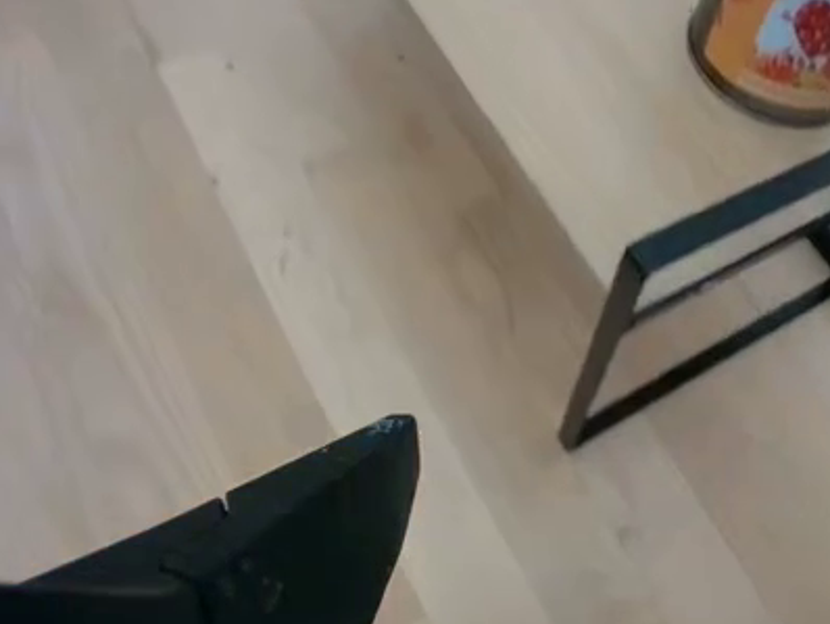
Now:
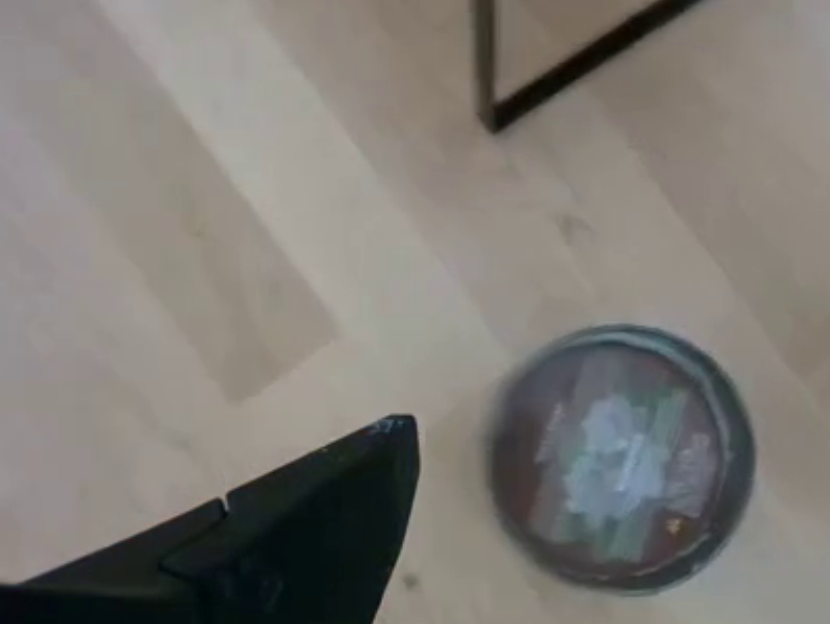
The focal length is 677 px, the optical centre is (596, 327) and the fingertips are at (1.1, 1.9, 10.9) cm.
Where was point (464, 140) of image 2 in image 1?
[545, 457]
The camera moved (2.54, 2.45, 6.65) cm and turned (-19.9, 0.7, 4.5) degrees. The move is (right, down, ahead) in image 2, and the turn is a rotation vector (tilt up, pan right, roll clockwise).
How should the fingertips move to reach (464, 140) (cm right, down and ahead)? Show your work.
In image 1: (545, 457)
Lens distortion: small
With the camera's turn undone = (545, 457) rotated by (19.9, -0.7, -4.5) degrees = (538, 224)
Disparity in y = 224 - 140 = 84 px
Pixels from centre = 224 - 327 = -103 px
Depth = (focal length * move down - pixels from centre * move ahead) / disparity = (677 * 2.45 - (-103) * 6.65) / 84 = (1658.65 - (-684.95)) / 84 = 2343.6 / 84 = 27.9 cm
Right of the camera = (x - centre x) * depth / focal length = (464 - 596) * 27.9 / 677 = -5.4 cm
Down from the camera = (y - centre y) * depth / focal length = (140 - 327) * 27.9 / 677 = -7.7 cm
Offset = (right, down, depth) - fingertips = (-5.4, -7.7, 27.9) - (1.1, 1.9, 10.9) = (-6.5, -9.6, 17.0) cm
Is that point where the fingertips would close? no
